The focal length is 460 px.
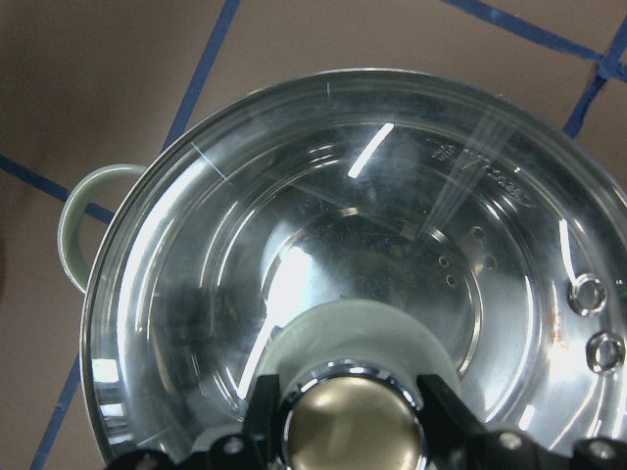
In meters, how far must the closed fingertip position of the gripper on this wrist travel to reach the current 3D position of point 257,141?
0.111

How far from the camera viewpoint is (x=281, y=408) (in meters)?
0.137

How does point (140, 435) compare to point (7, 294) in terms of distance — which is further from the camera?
point (7, 294)

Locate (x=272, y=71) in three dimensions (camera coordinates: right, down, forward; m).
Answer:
(-0.030, -0.114, 0.318)

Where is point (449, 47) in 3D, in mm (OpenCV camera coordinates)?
(88, -124, 301)

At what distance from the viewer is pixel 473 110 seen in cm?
18.2

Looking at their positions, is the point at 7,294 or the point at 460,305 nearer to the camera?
the point at 460,305

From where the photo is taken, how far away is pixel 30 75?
0.343 meters

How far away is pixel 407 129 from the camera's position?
7.71 inches

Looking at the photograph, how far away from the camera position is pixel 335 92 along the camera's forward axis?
0.610 ft

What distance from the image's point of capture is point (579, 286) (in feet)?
0.652

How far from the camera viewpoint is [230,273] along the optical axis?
0.261m

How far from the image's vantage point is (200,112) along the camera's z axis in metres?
0.327

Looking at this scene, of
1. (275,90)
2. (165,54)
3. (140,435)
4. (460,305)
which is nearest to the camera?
(275,90)

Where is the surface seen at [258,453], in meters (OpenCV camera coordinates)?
(-0.014, 0.052, 0.109)

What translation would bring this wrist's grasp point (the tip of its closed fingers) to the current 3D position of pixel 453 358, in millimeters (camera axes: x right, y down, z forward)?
(70, 16, 112)

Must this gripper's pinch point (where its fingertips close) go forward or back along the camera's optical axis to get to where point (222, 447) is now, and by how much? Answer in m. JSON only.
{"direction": "back", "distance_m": 0.051}

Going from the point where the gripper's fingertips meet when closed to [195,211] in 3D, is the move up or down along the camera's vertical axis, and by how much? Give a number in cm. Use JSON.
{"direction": "up", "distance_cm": 6.9}

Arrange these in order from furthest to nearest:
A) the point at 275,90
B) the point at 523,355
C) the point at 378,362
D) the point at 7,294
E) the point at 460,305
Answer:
1. the point at 7,294
2. the point at 460,305
3. the point at 523,355
4. the point at 275,90
5. the point at 378,362

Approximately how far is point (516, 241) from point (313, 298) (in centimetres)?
11.8

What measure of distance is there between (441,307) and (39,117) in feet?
1.056

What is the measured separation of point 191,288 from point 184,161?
2.80 inches

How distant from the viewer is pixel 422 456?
0.429 ft

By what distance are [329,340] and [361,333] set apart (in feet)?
0.036

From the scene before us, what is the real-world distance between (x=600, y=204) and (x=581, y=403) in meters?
0.096

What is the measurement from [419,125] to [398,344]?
0.306 feet

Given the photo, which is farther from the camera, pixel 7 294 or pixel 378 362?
pixel 7 294
